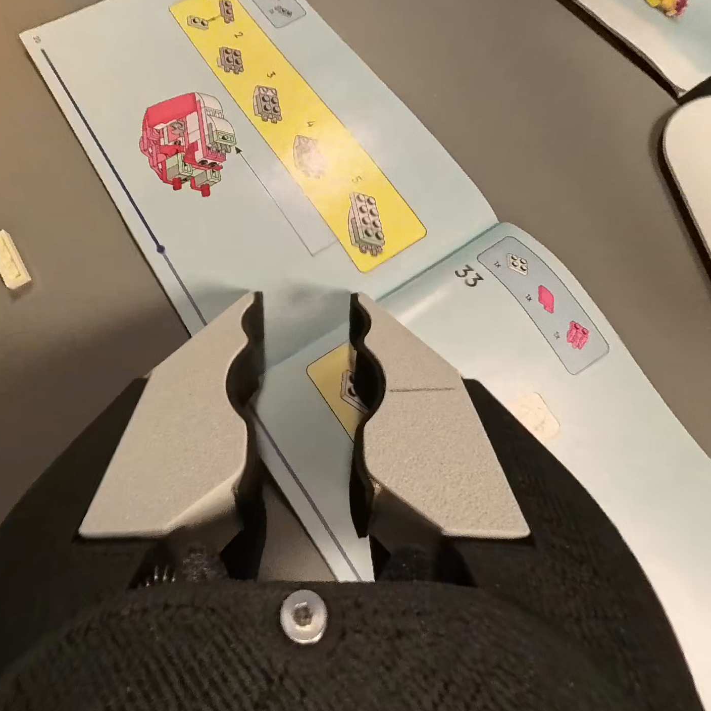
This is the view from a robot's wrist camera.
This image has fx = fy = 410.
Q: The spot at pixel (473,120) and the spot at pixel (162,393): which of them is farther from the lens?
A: the spot at pixel (473,120)
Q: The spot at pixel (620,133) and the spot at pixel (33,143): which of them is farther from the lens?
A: the spot at pixel (620,133)
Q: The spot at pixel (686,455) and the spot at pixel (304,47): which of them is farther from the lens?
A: the spot at pixel (304,47)
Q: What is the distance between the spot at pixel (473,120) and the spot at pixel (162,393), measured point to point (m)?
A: 0.172m
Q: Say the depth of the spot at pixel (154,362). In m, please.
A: 0.142m
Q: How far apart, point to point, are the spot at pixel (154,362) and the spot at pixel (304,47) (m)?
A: 0.157m
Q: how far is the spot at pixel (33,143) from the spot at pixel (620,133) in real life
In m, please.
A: 0.253m
